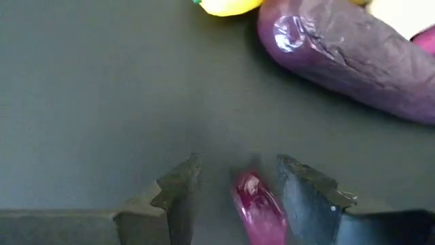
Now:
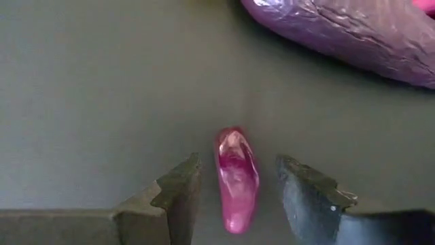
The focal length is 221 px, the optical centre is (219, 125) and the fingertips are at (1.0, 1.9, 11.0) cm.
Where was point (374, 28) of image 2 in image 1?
[399, 80]
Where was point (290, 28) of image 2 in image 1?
[310, 71]
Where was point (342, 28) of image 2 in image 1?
[368, 77]
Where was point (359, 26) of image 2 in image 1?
[384, 77]
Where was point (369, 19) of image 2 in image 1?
[393, 71]
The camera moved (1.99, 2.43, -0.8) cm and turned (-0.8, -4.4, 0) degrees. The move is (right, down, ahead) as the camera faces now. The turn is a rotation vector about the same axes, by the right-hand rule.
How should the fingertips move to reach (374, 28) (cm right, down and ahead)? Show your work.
Same point in image 1: (399, 80)
Lens distortion: small
With the camera's turn undone = (399, 80) rotated by (0.8, 4.4, 0) degrees = (430, 73)
Shift in x = 430 - 374 = 56 px
Pixels from centre = 430 - 219 = 211 px
Depth = (focal length * move right - pixels from centre * move ahead) / shift = (221 * 1.99 - 211 * (-0.8)) / 56 = (439.79 - (-168.8)) / 56 = 608.59 / 56 = 10.9 cm
Right of the camera ≈ 7.8 cm
Down from the camera ≈ -4.8 cm
Offset = (right, down, depth) - fingertips = (7.8, -4.8, 10.9) - (1.0, 1.9, 11.0) = (6.8, -6.7, -0.1) cm
Between the fingers? no
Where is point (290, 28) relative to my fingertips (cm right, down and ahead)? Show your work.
Same point in image 1: (310, 71)
Lens distortion: small
With the camera's turn undone = (310, 71) rotated by (0.8, 4.4, 0) degrees = (331, 66)
Shift in x = 331 - 290 = 41 px
Pixels from centre = 331 - 219 = 112 px
Depth = (focal length * move right - pixels from centre * move ahead) / shift = (221 * 1.99 - 112 * (-0.8)) / 41 = (439.79 - (-89.6)) / 41 = 529.39 / 41 = 12.9 cm
Right of the camera = (x - centre x) * depth / focal length = (290 - 219) * 12.9 / 221 = 4.1 cm
Down from the camera = (y - centre y) * depth / focal length = (28 - 125) * 12.9 / 221 = -5.7 cm
Offset = (right, down, depth) - fingertips = (4.1, -5.7, 12.9) - (1.0, 1.9, 11.0) = (3.1, -7.6, 1.9) cm
Between the fingers? no
